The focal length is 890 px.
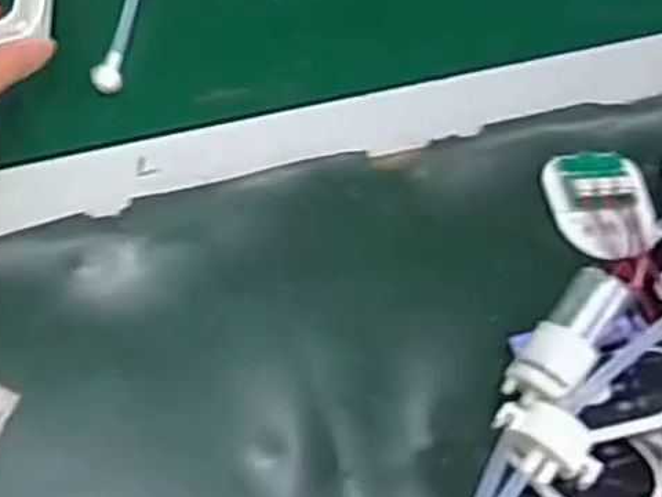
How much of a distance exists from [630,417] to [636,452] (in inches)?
0.69

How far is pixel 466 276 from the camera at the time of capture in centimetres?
44.3

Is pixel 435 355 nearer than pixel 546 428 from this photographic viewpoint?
No

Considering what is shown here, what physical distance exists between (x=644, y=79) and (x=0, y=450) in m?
0.384

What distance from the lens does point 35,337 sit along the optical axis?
1.265ft

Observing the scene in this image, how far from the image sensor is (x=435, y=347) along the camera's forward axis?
0.422 m

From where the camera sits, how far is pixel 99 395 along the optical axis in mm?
381

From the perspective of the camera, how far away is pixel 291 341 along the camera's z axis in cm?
40.1

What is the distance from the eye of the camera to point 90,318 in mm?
393

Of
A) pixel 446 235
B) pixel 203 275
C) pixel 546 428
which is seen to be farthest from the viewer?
pixel 446 235

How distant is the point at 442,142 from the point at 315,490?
190 mm

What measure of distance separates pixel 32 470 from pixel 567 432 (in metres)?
0.216

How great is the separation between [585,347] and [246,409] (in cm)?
14.3

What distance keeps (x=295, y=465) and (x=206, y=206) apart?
0.126 m

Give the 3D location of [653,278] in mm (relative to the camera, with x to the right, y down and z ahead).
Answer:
(145, 13, 430)

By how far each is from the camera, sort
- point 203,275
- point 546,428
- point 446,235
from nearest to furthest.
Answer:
point 546,428, point 203,275, point 446,235

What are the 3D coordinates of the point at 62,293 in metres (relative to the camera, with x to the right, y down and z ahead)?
(-0.123, 0.020, 0.396)

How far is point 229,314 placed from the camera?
399 mm

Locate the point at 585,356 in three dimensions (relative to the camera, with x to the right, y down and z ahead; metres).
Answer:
(0.102, 0.044, 0.385)

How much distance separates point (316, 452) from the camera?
1.247 feet

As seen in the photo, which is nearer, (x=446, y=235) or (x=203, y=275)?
(x=203, y=275)

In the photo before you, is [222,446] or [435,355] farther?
[435,355]

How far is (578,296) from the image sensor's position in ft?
1.293
